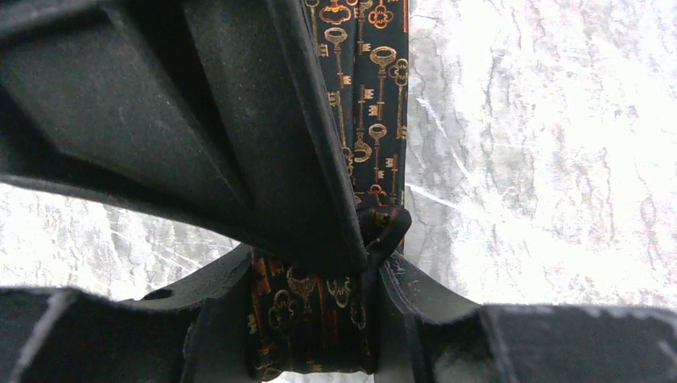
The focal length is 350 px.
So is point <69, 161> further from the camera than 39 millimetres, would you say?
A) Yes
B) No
A)
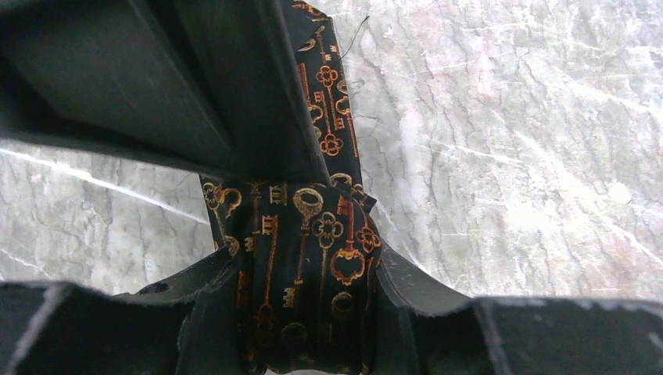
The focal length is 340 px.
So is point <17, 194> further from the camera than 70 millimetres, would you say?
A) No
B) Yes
B)
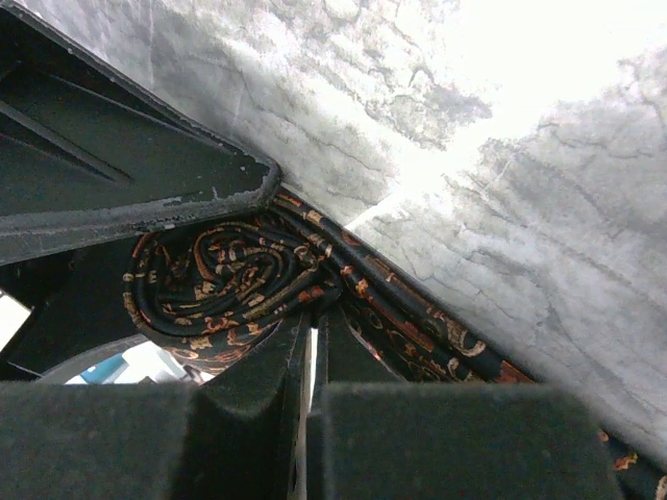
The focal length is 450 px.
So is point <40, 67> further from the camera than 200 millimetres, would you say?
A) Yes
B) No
B)
